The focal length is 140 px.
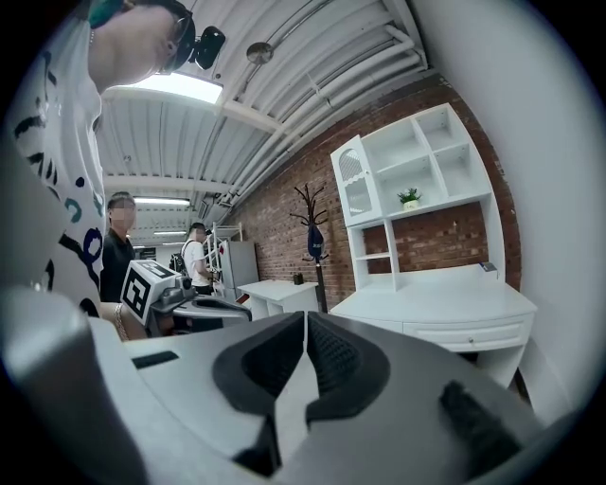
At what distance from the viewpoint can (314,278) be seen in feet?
5.726

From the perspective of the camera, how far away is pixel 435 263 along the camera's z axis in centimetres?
87.6

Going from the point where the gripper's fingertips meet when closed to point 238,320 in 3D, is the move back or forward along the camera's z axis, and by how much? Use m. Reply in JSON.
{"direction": "forward", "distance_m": 0.058}

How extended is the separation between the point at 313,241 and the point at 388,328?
2.792 feet

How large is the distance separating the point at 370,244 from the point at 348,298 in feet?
1.887

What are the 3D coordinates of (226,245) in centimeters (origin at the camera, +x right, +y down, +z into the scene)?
(-137.9, 8.7, 236.0)

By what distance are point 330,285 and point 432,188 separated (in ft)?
4.420

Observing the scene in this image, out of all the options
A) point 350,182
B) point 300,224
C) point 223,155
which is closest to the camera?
point 350,182

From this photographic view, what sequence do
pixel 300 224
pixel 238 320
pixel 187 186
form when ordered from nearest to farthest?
pixel 238 320
pixel 300 224
pixel 187 186

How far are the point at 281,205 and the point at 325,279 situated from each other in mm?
1304

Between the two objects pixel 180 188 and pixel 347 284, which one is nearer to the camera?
pixel 347 284

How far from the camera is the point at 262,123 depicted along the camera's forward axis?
146.6 cm

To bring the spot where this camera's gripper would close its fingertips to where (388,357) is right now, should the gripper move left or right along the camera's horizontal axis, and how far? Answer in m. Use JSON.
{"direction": "right", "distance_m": 0.042}

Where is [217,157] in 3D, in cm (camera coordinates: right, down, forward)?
(-156.6, -149.9, 213.0)

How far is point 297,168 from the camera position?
1.917 m

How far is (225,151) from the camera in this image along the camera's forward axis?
2033mm

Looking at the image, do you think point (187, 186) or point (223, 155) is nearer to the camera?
point (223, 155)

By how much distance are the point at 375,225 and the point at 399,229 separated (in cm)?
20.3

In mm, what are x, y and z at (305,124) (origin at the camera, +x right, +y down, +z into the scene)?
(12, -1346, 1387)

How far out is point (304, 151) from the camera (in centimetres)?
181.9

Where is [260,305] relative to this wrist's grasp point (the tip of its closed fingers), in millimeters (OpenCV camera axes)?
(-569, 802, 1651)

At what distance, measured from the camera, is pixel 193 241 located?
148.7 cm

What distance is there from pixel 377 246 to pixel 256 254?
2.283 m

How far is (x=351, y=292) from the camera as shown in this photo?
140.4 cm

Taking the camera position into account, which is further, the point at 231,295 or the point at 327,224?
the point at 231,295

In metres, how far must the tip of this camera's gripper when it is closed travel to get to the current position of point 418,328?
0.698

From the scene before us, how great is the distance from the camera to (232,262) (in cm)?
233.8
